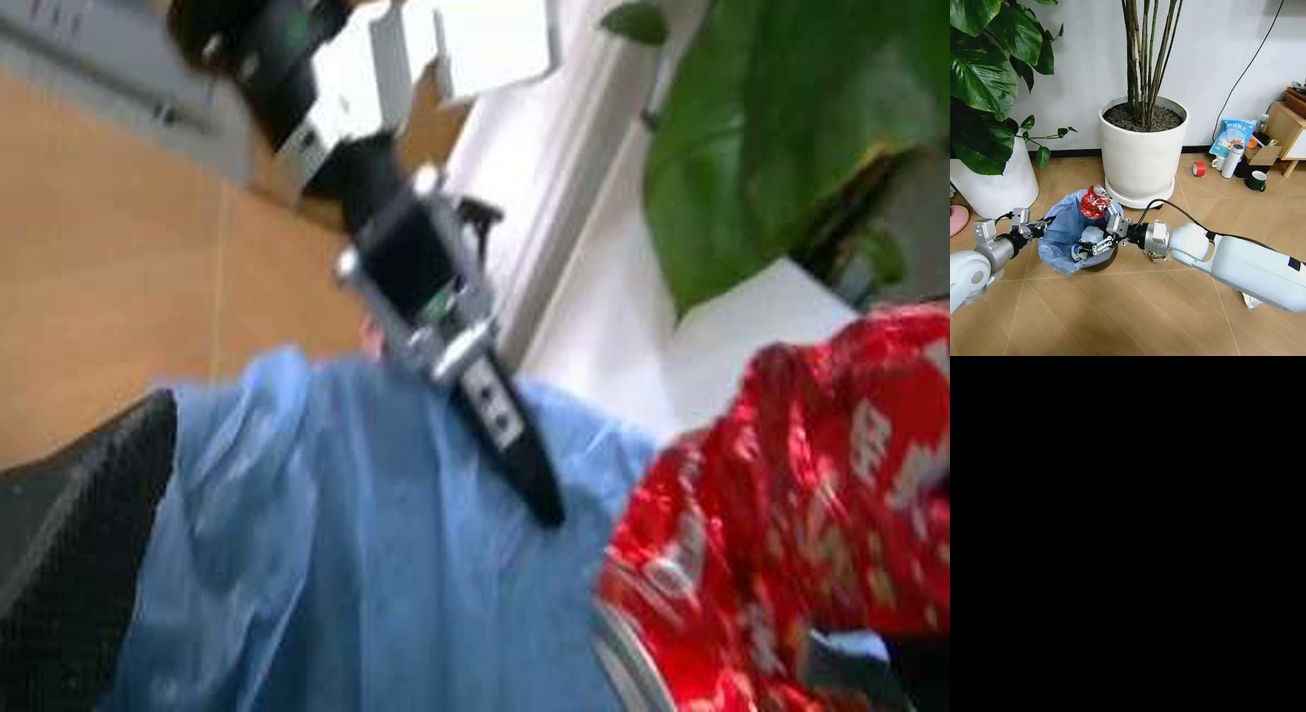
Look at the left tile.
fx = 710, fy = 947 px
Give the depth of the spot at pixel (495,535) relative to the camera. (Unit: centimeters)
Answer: Approximately 28.3 centimeters.
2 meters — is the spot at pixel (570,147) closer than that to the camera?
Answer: Yes.
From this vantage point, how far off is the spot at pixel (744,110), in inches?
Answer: Approximately 22.9 inches.
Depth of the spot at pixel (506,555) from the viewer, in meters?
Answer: Approximately 0.283 meters.
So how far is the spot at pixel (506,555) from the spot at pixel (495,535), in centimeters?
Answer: Approximately 0.7 centimeters.
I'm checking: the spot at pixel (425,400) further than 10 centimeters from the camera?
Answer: Yes.
